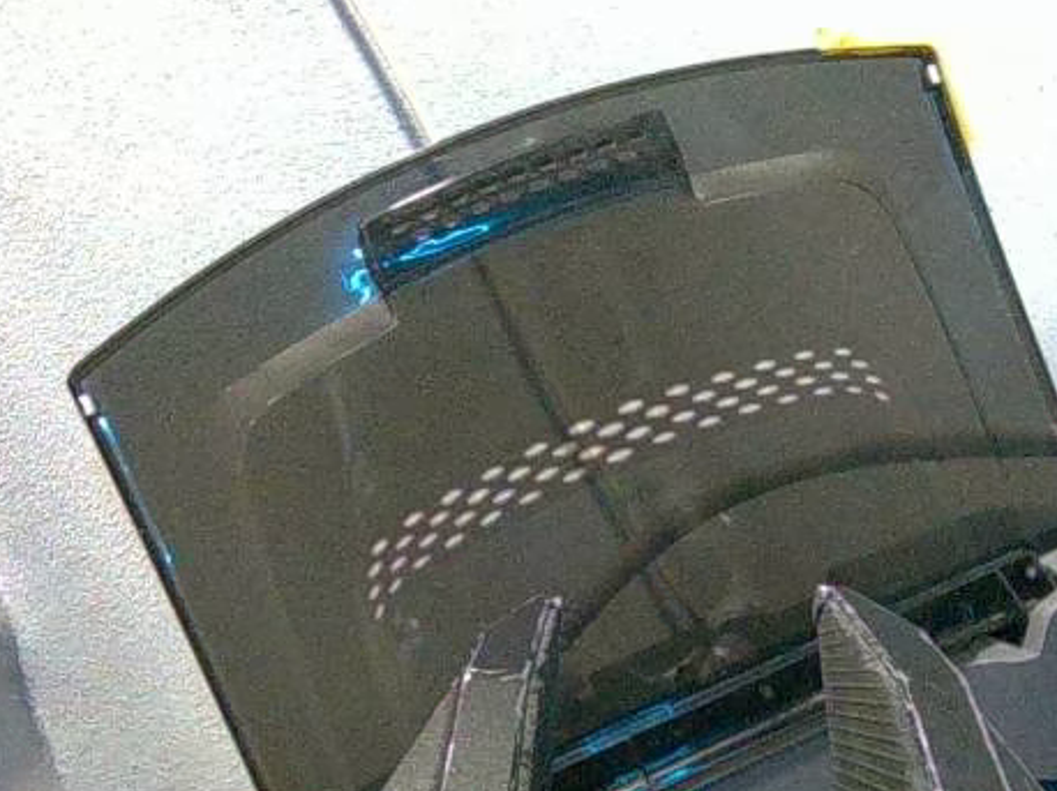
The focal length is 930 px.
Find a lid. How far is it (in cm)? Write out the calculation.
Pixel: (668, 351)
Edge pixels: (182, 617), (996, 244)
Size in pixels = √((996 − 182)² + (617 − 244)²) = 895 px
True size ≈ 42.9 cm
Distance = focal length × true size / size in pixels = 930 × 42.9 / 895 = 44.6 cm
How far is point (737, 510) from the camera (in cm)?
43.1
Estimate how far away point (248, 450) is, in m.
0.415
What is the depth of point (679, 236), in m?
0.433
